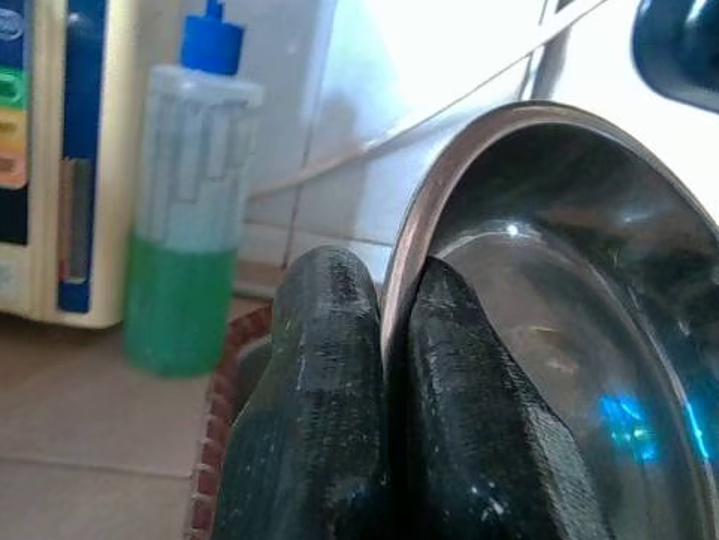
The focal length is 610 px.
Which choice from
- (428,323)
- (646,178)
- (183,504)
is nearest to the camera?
(428,323)

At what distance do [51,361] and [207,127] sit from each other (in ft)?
0.536

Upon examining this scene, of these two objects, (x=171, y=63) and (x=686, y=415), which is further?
(x=171, y=63)

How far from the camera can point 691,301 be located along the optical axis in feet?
0.648

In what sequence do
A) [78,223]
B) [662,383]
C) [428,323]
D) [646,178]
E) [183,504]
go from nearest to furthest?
[428,323] < [646,178] < [662,383] < [183,504] < [78,223]

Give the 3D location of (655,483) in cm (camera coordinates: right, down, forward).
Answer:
(9.3, 6.7, 19.2)

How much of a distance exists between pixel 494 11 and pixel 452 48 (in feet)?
0.145

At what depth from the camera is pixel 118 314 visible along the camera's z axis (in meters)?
0.344

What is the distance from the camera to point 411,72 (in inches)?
19.30

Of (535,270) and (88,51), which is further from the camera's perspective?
(88,51)

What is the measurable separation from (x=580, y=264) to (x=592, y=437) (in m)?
0.053

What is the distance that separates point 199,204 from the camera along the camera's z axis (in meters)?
0.312

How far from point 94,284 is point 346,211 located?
24.8 centimetres

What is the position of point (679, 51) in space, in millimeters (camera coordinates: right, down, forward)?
(261, -178, 487)

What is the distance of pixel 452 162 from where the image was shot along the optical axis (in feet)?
0.353

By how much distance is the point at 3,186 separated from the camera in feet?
0.978

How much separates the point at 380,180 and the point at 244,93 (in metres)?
0.228

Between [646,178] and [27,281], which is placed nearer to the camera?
[646,178]

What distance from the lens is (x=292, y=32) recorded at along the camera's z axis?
466mm

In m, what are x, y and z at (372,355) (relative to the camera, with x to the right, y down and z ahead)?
(0.001, 0.010, 0.069)

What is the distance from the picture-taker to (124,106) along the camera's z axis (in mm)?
293

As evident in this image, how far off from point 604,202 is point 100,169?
0.800 ft

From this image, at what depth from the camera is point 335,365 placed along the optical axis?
65mm
